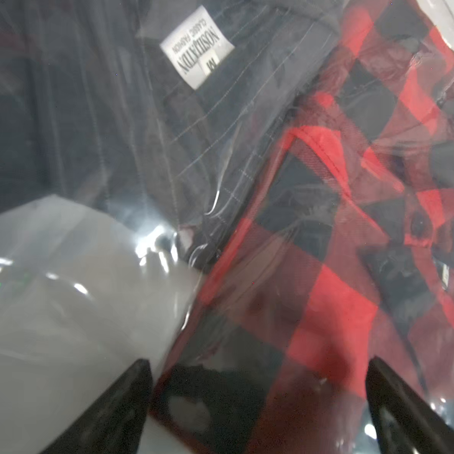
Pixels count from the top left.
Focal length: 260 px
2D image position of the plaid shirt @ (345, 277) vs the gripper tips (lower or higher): higher
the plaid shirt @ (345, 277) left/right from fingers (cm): right 4.2
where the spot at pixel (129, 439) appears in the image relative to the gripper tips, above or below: below
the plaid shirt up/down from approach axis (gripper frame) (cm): up 1.2
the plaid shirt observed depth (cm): 12.0
